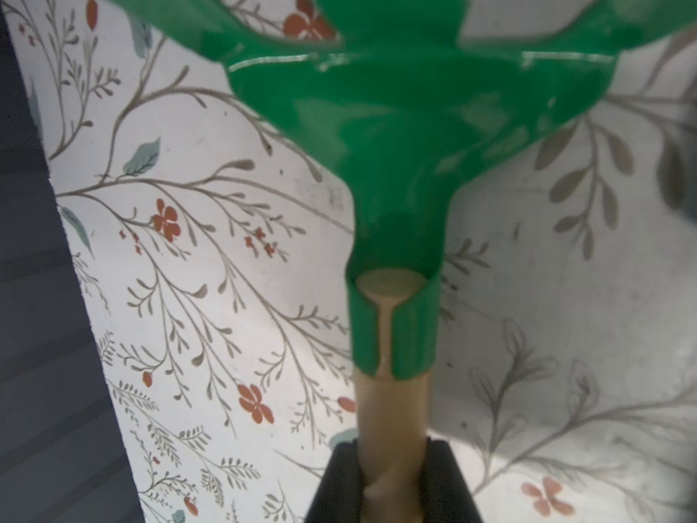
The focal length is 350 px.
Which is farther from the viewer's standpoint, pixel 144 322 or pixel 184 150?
pixel 144 322

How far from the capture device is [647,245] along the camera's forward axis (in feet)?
0.199

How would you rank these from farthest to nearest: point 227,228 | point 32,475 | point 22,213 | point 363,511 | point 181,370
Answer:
point 32,475 > point 22,213 > point 181,370 > point 227,228 > point 363,511

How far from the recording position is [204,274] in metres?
0.140

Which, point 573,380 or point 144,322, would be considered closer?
point 573,380

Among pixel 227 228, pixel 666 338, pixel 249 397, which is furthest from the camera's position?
pixel 249 397

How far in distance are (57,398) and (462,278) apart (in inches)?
11.54

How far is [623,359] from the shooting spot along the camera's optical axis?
0.224ft

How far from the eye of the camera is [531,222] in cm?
7.1

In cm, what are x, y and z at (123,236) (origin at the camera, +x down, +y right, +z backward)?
(-1.0, -9.6, -16.4)

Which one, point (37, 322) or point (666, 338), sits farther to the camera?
point (37, 322)

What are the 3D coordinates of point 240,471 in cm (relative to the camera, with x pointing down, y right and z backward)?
(9.2, -4.9, -17.2)

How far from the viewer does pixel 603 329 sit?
0.069 m

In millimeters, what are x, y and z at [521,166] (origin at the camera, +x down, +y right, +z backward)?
(-18, 36, -69)

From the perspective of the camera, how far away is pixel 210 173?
0.399ft

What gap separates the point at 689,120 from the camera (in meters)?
0.052

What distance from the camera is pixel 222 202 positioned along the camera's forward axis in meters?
0.123

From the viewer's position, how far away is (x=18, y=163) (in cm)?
22.0

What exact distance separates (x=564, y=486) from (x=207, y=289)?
5.16 inches

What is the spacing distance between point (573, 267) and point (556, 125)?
27 millimetres

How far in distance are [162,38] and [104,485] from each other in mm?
320

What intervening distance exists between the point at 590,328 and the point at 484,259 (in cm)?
2.6

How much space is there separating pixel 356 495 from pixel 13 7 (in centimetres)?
21.2
